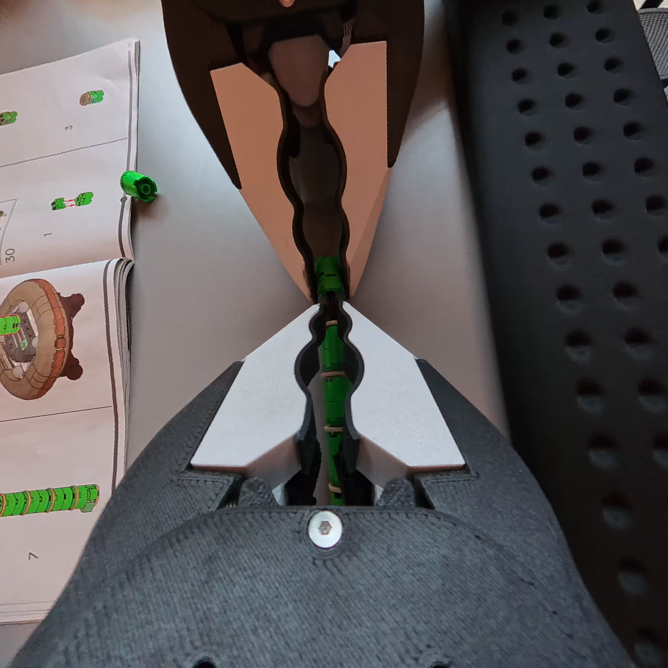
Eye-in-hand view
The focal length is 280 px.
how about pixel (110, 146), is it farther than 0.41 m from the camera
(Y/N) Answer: N
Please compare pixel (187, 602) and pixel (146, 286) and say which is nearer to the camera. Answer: pixel (187, 602)
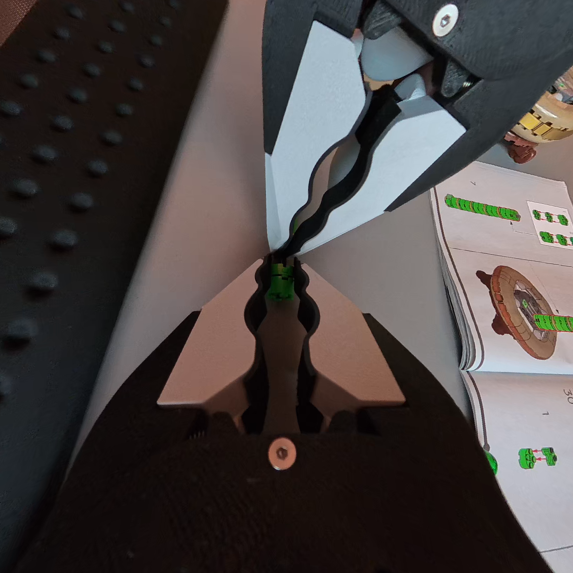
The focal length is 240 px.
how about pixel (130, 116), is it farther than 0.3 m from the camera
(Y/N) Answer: N
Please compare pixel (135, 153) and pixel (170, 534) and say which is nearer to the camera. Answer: pixel (170, 534)
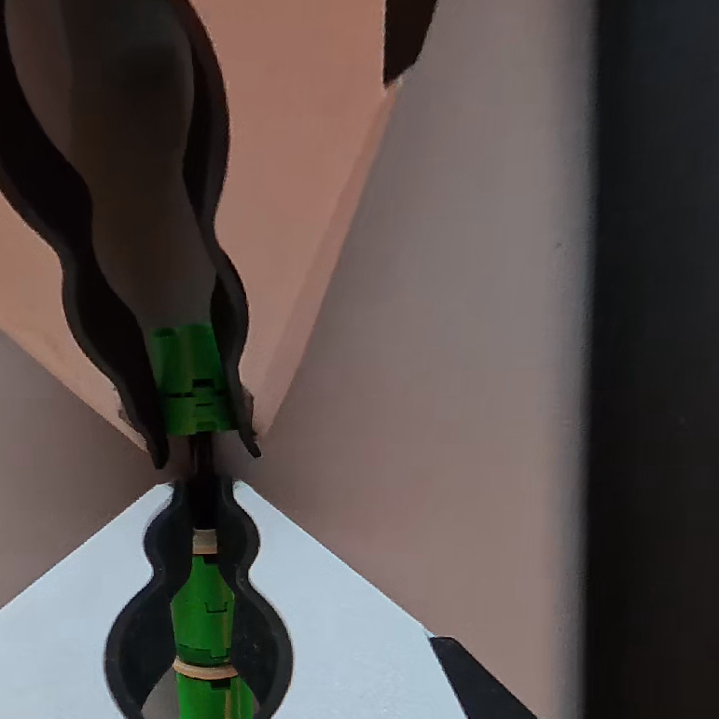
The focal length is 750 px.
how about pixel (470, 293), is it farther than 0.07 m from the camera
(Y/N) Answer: Y
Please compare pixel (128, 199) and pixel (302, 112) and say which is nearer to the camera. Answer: pixel (302, 112)
